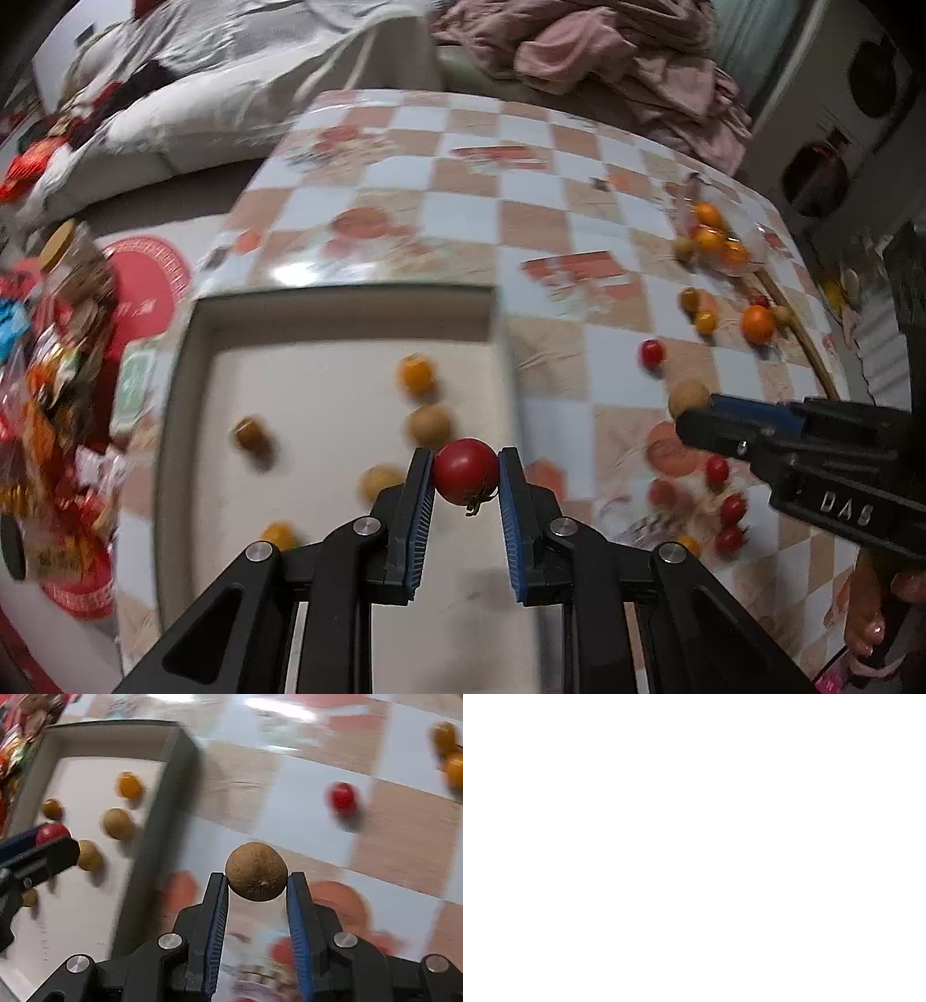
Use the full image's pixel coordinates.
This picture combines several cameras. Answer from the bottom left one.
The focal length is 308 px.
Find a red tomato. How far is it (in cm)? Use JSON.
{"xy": [342, 796], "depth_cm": 17.9}
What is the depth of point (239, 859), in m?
0.119
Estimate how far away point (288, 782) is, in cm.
21.0
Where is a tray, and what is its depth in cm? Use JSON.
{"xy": [163, 784], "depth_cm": 20.8}
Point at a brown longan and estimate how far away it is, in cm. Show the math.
Pixel: (256, 873)
Edges: (233, 850), (279, 895)
Span in the image = sqrt((279 - 233)^2 + (895 - 850)^2) = 64 px
Real span: about 2.6 cm
Distance from the camera = focal length * real span / span in the image = 308 * 2.6 / 64 = 12.5 cm
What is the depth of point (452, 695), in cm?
19.0
